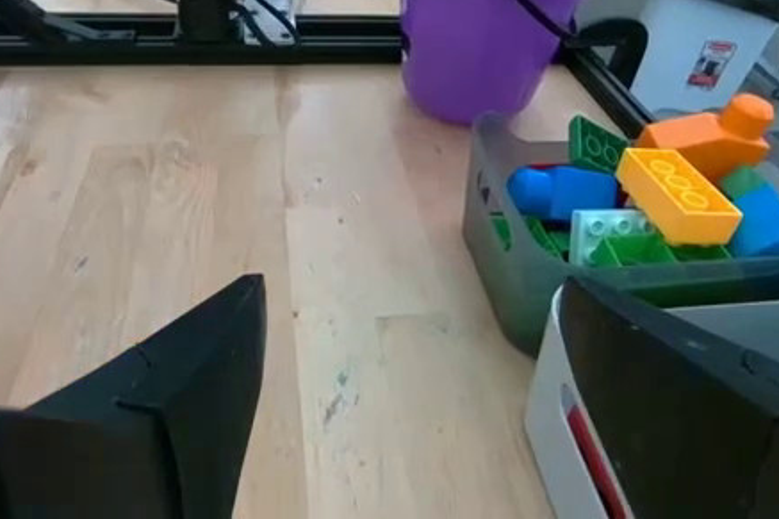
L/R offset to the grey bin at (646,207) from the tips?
right by 13.8cm

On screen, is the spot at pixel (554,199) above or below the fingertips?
above

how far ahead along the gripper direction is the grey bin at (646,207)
18.8cm

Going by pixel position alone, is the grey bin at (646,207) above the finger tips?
yes

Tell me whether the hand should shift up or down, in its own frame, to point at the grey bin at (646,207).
down

